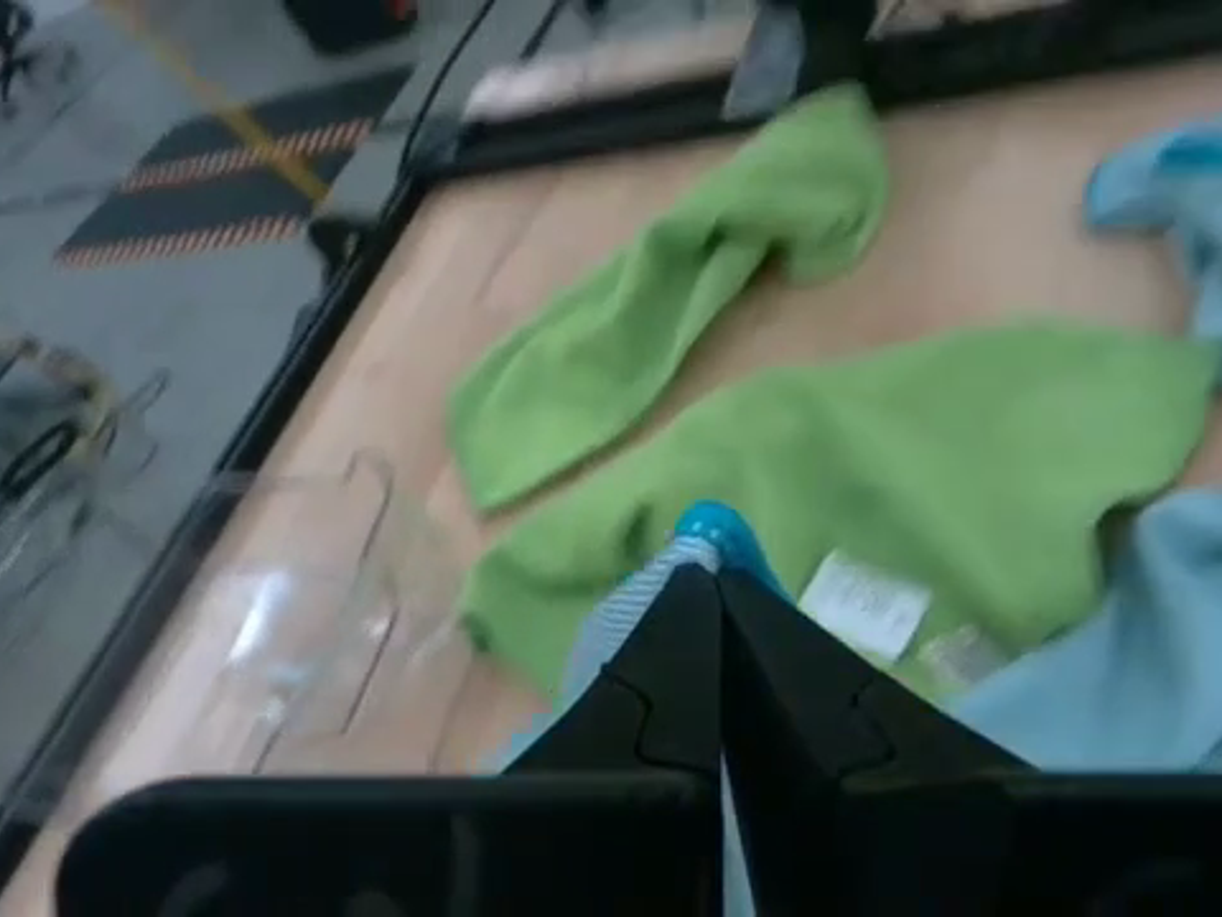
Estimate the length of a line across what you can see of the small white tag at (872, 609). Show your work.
True size ≈ 4.6 cm
Endpoints: (813, 580), (913, 630)
Apparent size = √((913 - 813)² + (630 - 580)²) = 112 px
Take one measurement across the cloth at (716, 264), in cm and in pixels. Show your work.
True size ≈ 32.3 cm
Endpoints: (457, 459), (878, 143)
Apparent size = √((878 - 457)² + (459 - 143)²) = 526 px
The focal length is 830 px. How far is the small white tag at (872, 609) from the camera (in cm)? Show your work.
Distance = focal length × true size / apparent size = 830 × 4.6 / 112 = 34.1 cm
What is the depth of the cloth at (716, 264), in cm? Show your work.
Distance = focal length × true size / apparent size = 830 × 32.3 / 526 = 51.0 cm
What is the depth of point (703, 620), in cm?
8.7
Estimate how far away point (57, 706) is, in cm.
46.3
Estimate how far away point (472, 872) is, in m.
0.036
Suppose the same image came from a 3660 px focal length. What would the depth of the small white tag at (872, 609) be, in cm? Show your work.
Distance = focal length × true size / apparent size = 3660 × 4.6 / 112 = 150.3 cm
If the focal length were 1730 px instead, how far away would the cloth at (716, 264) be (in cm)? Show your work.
Distance = focal length × true size / apparent size = 1730 × 32.3 / 526 = 106.2 cm
